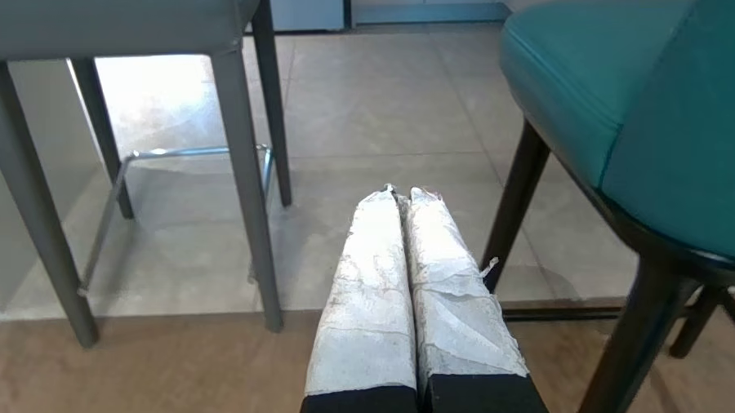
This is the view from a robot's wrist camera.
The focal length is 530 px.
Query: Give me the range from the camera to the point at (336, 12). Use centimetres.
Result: 249.2 cm
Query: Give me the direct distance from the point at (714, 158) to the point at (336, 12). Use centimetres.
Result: 236.9 cm
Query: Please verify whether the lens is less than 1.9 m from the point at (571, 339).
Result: Yes
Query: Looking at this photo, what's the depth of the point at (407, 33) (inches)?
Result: 99.8 in
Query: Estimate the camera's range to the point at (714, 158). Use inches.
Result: 12.3 in
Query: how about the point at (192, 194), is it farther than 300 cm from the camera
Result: No
